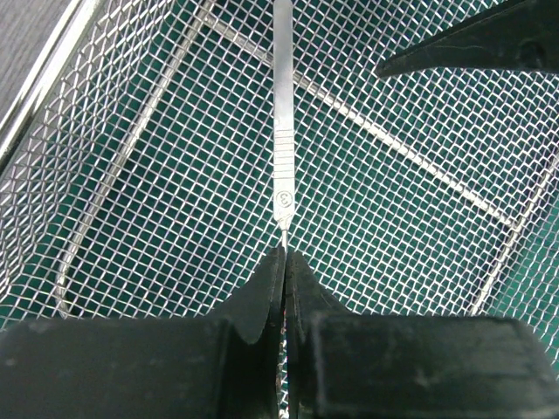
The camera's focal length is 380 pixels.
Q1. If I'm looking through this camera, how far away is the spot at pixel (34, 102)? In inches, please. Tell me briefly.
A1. The range from the camera to the spot at pixel (34, 102) is 4.1in.

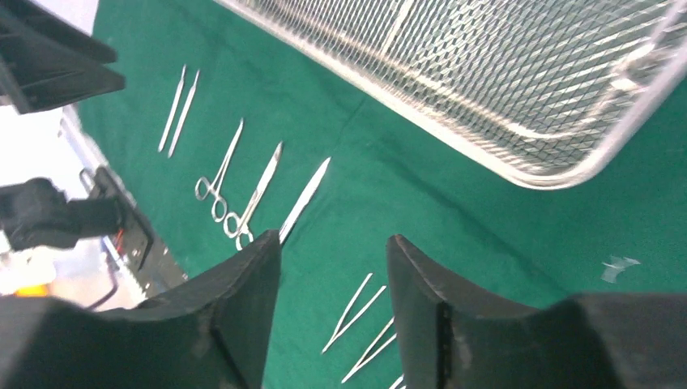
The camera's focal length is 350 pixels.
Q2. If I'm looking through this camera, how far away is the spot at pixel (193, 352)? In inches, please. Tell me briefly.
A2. The range from the camera to the spot at pixel (193, 352) is 2.4in.

